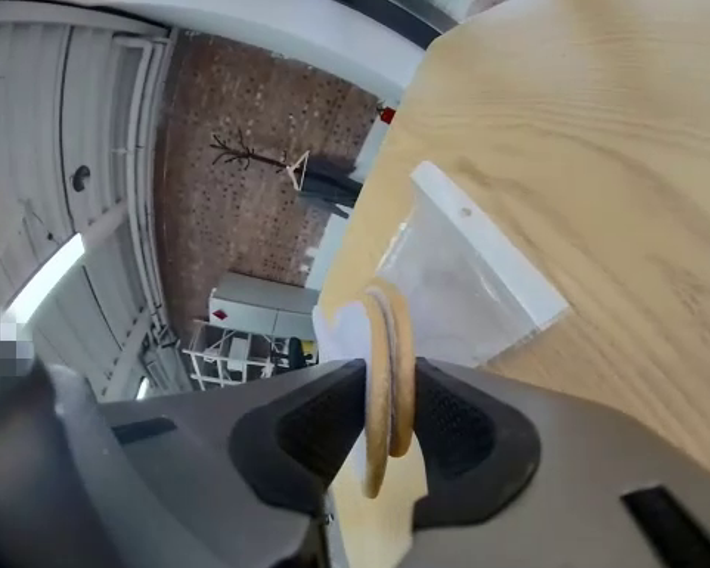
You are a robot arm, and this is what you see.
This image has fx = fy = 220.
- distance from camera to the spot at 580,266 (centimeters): 6.7
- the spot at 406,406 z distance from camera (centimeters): 9.3
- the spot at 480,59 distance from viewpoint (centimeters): 12.9
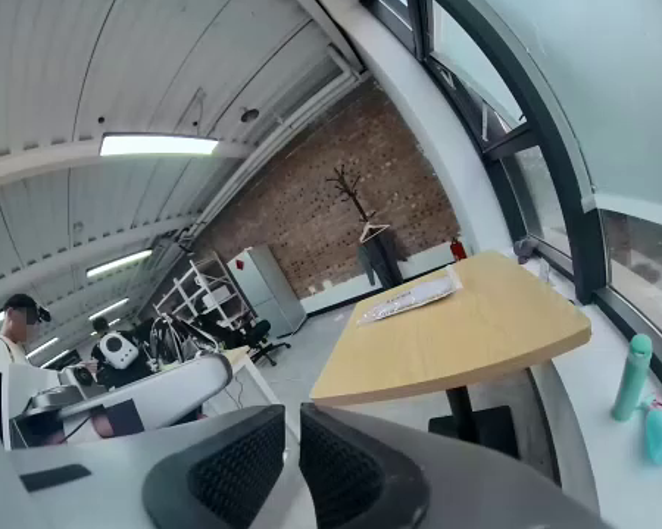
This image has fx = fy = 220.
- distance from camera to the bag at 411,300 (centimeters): 70.9
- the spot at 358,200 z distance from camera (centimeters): 299.2
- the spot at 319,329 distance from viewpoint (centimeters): 303.0
